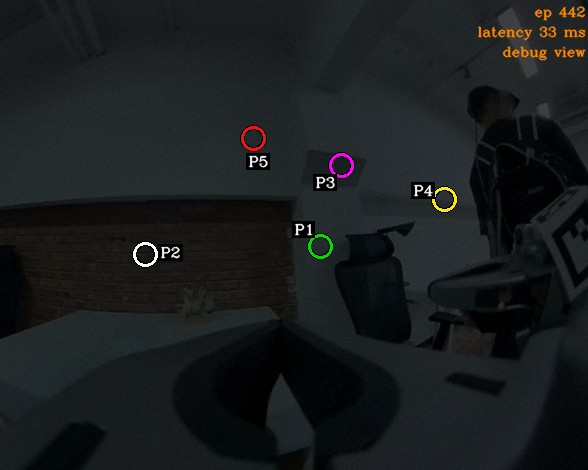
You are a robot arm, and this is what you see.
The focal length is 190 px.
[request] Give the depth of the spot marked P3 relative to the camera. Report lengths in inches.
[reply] 41.8 inches.
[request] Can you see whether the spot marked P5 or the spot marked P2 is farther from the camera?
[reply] The spot marked P5.
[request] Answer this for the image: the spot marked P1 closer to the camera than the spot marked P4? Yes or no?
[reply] Yes.
